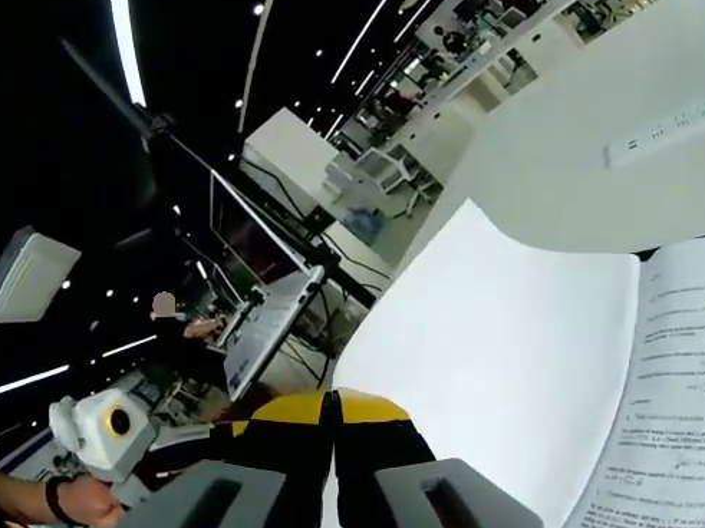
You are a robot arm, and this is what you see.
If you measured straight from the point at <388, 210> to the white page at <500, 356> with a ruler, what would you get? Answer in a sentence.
The actual distance between the point at <388, 210> and the white page at <500, 356> is close to 3573 millimeters.
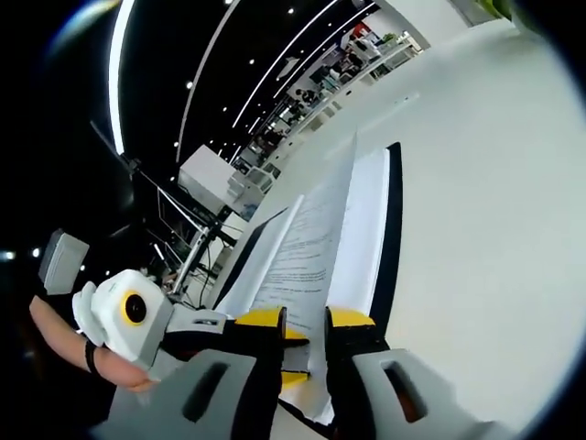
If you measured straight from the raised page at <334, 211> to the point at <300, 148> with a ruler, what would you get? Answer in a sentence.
The actual distance between the raised page at <334, 211> and the point at <300, 148> is close to 884 millimeters.
